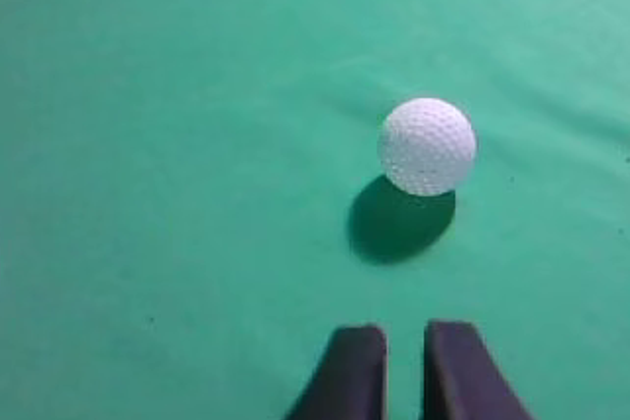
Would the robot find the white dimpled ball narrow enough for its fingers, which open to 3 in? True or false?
true
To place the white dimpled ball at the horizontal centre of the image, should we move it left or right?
left
